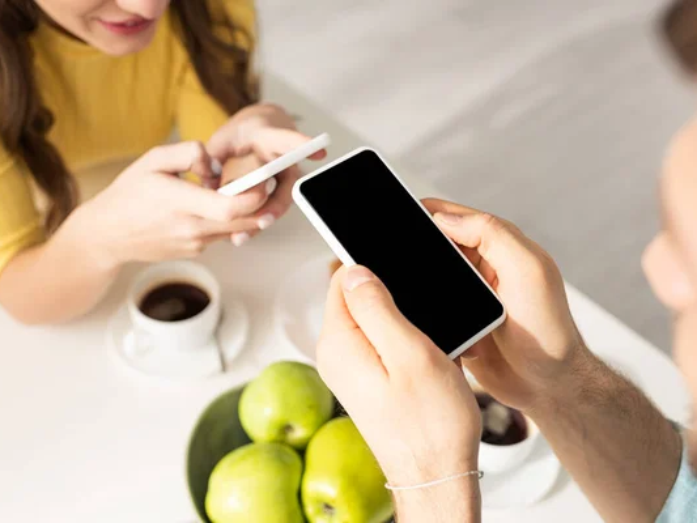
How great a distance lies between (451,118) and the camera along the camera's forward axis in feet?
6.54

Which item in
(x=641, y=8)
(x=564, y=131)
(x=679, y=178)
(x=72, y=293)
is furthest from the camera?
(x=641, y=8)

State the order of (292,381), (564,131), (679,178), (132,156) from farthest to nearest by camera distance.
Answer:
(564,131), (132,156), (292,381), (679,178)

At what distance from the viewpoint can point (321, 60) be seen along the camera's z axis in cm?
211

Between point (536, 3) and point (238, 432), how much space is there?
2028mm

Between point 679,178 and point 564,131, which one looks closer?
point 679,178

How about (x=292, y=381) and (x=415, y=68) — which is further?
(x=415, y=68)

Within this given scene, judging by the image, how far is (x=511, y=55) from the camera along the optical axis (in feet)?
7.11

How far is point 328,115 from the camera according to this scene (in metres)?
1.10

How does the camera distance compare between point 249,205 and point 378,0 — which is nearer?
point 249,205

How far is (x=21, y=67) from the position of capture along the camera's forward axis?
0.85 m

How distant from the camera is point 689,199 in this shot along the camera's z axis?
392 millimetres

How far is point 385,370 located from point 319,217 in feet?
0.49

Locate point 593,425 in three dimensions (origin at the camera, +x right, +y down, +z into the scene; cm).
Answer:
(22, 15, 67)

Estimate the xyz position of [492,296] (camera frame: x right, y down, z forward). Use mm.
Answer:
(121, 29, 623)

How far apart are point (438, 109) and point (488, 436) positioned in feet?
4.63

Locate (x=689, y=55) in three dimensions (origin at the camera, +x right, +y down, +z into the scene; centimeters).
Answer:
(17, -10, 36)

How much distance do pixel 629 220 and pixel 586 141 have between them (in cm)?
28

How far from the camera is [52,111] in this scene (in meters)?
0.98

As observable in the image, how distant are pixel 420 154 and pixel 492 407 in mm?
1245

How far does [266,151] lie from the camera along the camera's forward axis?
836 mm

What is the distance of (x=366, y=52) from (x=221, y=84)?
1173 mm

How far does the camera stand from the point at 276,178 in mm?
803
